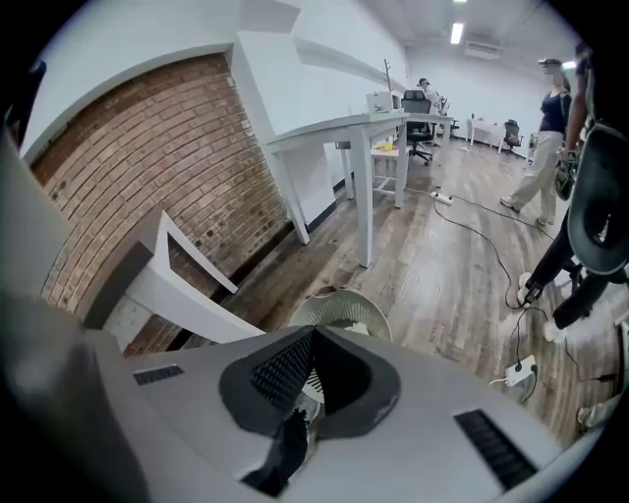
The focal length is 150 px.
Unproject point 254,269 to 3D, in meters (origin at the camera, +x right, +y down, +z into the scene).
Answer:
(-0.459, 0.129, 1.070)

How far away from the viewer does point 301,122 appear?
2.504ft

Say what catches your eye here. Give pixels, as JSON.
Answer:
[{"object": "pale fabric", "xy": [359, 327]}, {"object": "basket", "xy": [334, 303]}]

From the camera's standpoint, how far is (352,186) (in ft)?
4.404

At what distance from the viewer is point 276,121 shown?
657mm

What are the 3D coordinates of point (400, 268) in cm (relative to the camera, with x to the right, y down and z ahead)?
(48.6, 9.2, 77.9)

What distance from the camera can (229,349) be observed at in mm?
63

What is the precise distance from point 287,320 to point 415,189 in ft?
5.408

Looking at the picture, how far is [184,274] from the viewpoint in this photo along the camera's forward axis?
0.707 meters

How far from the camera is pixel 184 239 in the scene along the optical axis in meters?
0.633

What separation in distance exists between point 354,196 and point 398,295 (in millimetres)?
1069

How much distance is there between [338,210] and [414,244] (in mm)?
707

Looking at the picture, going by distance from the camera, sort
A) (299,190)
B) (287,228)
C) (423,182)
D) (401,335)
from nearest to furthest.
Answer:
(401,335) → (299,190) → (287,228) → (423,182)

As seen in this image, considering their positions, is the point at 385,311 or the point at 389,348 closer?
the point at 389,348

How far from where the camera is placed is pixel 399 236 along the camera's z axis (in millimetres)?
936

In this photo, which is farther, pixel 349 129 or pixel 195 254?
pixel 195 254

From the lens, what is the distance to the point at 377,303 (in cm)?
68.9

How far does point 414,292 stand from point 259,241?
1.050 metres
